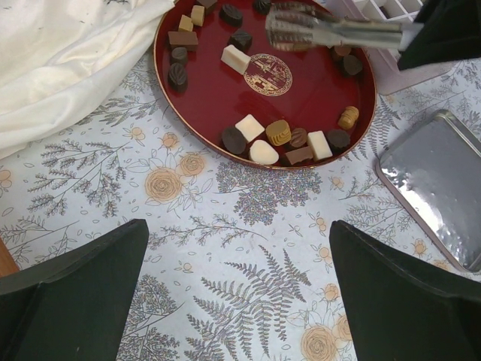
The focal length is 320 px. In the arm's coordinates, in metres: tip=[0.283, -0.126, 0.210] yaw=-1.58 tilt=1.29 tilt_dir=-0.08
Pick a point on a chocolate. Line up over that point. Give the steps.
Chocolate: at (229, 19)
Spot straight below the gripper: (198, 279)
Error right in the image ≈ 0.022 m
Error up in the image ≈ 0.349 m
Image right, in the arm's axes = (cos(yaw), sin(yaw)) = (cos(-1.58), sin(-1.58)) = (-0.009, -1.000)
Image up, in the arm's axes = (-sin(yaw), cos(yaw)) = (1.000, -0.009)
Move = error right × image right + error up × image up = 0.022 × (-0.009, -1.000) + 0.349 × (1.000, -0.009) = (0.349, -0.025) m
New position = tip + move = (0.283, -0.126) + (0.349, -0.025) = (0.632, -0.151) m
Length of the move = √(0.349² + (-0.025)²) = 0.350 m
Already lined up (within 0.02 m)? 0.350 ≥ 0.02, so no
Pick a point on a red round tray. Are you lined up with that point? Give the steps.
Red round tray: at (311, 94)
Spot straight below the gripper: (198, 279)
Error right in the image ≈ 0.141 m
Error up in the image ≈ 0.248 m
Image right, in the arm's axes = (cos(yaw), sin(yaw)) = (cos(-1.58), sin(-1.58)) = (-0.009, -1.000)
Image up, in the arm's axes = (-sin(yaw), cos(yaw)) = (1.000, -0.009)
Move = error right × image right + error up × image up = 0.141 × (-0.009, -1.000) + 0.248 × (1.000, -0.009) = (0.247, -0.143) m
New position = tip + move = (0.283, -0.126) + (0.247, -0.143) = (0.530, -0.269) m
Length of the move = √(0.247² + (-0.143)²) = 0.285 m
Lined up (within 0.02 m)? 0.285 ≥ 0.02, so no
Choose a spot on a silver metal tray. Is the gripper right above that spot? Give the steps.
Silver metal tray: at (460, 193)
Spot straight below the gripper: (198, 279)
Error right in the image ≈ 0.356 m
Error up in the image ≈ 0.122 m
Image right, in the arm's axes = (cos(yaw), sin(yaw)) = (cos(-1.58), sin(-1.58)) = (-0.009, -1.000)
Image up, in the arm's axes = (-sin(yaw), cos(yaw)) = (1.000, -0.009)
Move = error right × image right + error up × image up = 0.356 × (-0.009, -1.000) + 0.122 × (1.000, -0.009) = (0.119, -0.357) m
New position = tip + move = (0.283, -0.126) + (0.119, -0.357) = (0.402, -0.483) m
Length of the move = √(0.119² + (-0.357)²) = 0.376 m
Lined up (within 0.02 m)? 0.376 ≥ 0.02, so no
